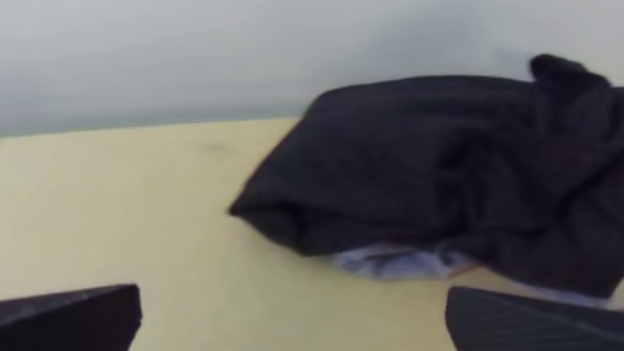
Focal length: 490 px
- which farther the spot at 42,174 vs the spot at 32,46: spot at 32,46
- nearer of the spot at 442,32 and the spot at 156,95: spot at 442,32
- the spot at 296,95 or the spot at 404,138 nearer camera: spot at 404,138
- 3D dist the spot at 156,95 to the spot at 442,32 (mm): 369
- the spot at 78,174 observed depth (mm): 459
